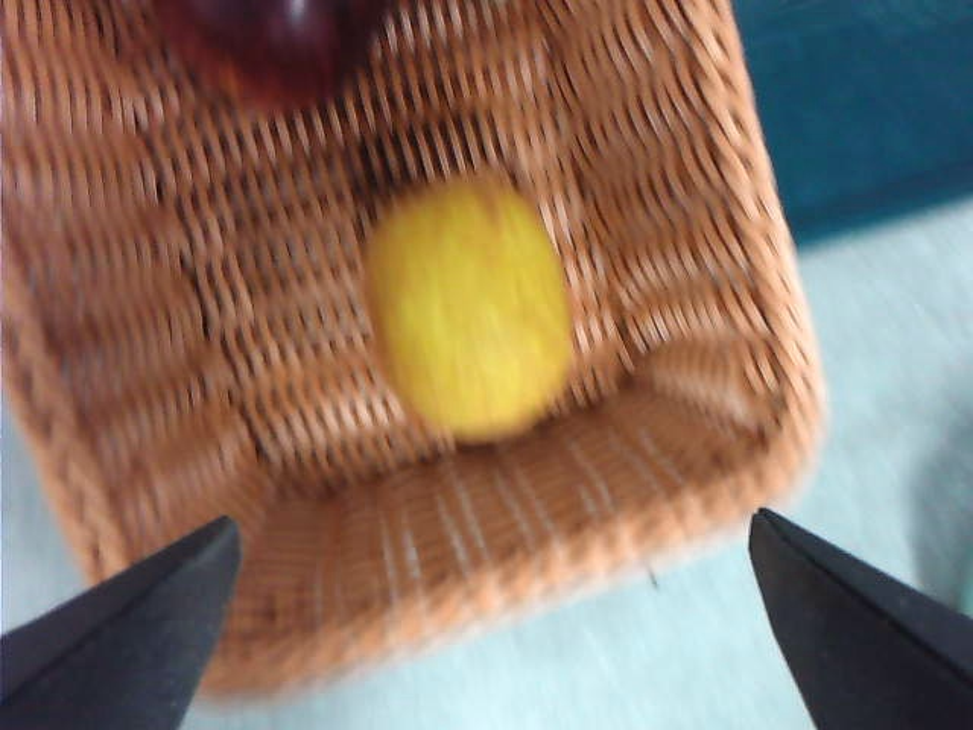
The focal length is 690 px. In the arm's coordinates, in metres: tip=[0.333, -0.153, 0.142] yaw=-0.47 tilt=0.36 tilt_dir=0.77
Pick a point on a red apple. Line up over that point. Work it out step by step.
Red apple: at (268, 52)
Where the gripper would land: (463, 448)
Offset right in the picture ~ -0.050 m
Offset up in the picture ~ 0.105 m
Picture right, in the arm's axes = (cos(yaw), sin(yaw)) = (cos(-0.47), sin(-0.47)) = (0.892, -0.453)
Picture up, in the arm's axes = (-sin(yaw), cos(yaw)) = (0.453, 0.892)
Move = offset right * picture right + offset up * picture up = -0.050 * (0.892, -0.453) + 0.105 * (0.453, 0.892) = (0.003, 0.116) m
Target = tip + move = (0.333, -0.153) + (0.003, 0.116) = (0.336, -0.037) m
Length of the move = sqrt(0.003**2 + 0.116**2) = 0.116 m
Already lined up (within 0.02 m)? 0.116 >= 0.02, so no
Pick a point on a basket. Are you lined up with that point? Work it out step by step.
Basket: at (193, 380)
Where the gripper would land: (463, 448)
Offset right in the picture ~ -0.081 m
Offset up in the picture ~ 0.024 m
Picture right, in the arm's axes = (cos(yaw), sin(yaw)) = (cos(-0.47), sin(-0.47)) = (0.892, -0.453)
Picture up, in the arm's axes = (-sin(yaw), cos(yaw)) = (0.453, 0.892)
Move = offset right * picture right + offset up * picture up = -0.081 * (0.892, -0.453) + 0.024 * (0.453, 0.892) = (-0.061, 0.058) m
Target = tip + move = (0.333, -0.153) + (-0.061, 0.058) = (0.272, -0.095) m
Length of the move = sqrt((-0.061)**2 + 0.058**2) = 0.084 m
Lined up (within 0.02 m)? 0.084 >= 0.02, so no
